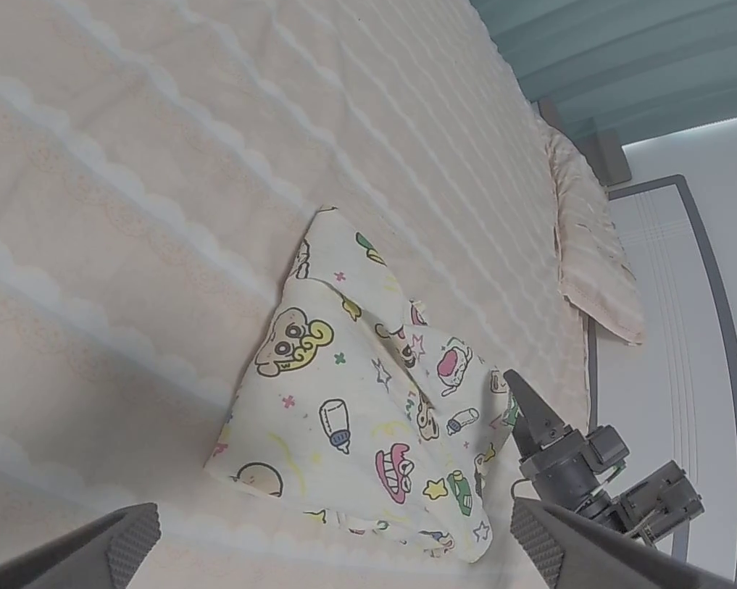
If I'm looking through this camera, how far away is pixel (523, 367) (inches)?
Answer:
23.3 in
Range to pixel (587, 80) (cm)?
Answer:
135.9 cm
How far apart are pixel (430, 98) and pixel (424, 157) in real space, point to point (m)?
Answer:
0.134 m
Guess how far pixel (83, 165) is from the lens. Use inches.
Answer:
6.5 in
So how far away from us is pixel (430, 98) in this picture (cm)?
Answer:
51.9 cm
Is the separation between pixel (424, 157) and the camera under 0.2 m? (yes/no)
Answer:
No
